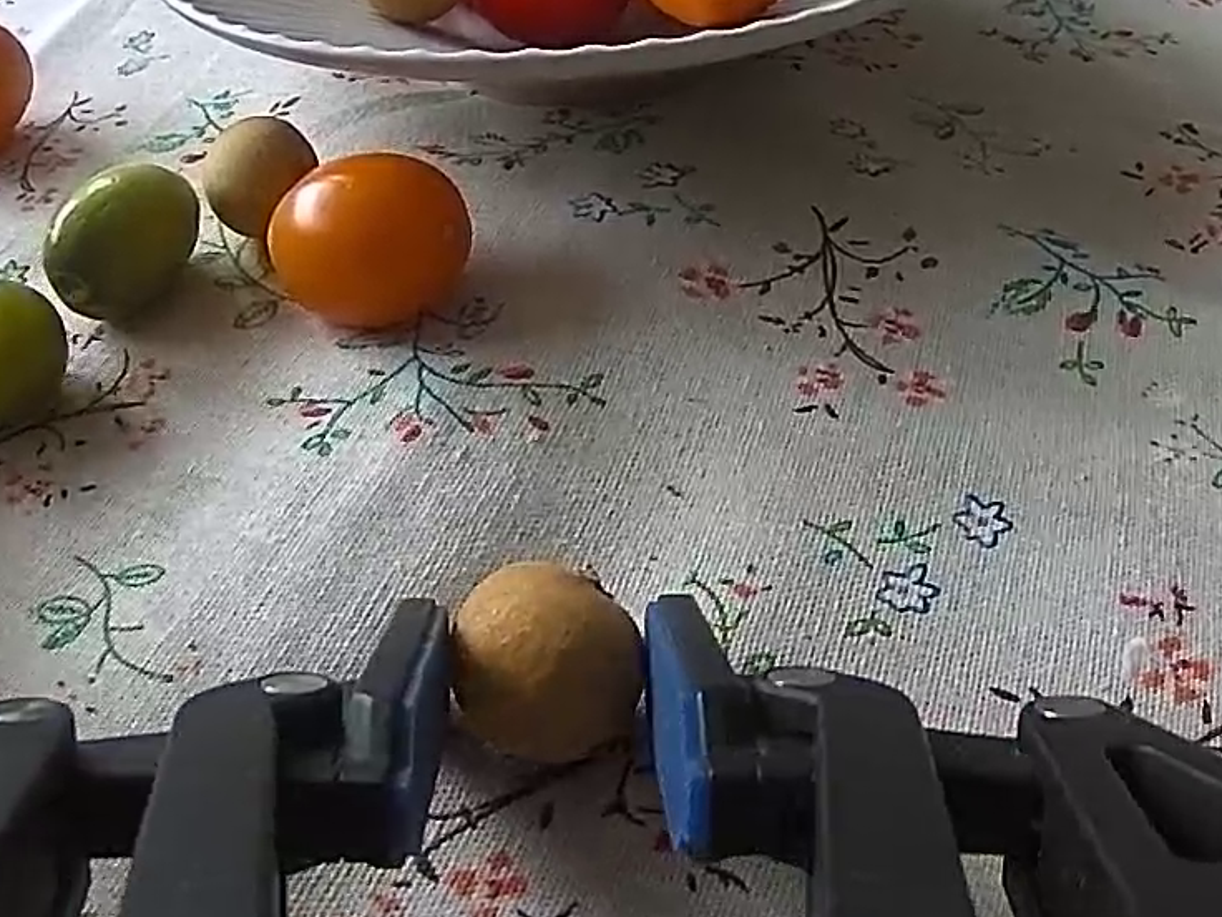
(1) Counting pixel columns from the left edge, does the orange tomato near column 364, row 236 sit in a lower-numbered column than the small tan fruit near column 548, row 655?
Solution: yes
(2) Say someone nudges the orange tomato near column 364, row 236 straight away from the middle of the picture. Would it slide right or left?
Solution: left
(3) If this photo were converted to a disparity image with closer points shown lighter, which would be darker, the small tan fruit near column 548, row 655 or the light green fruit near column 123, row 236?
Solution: the light green fruit
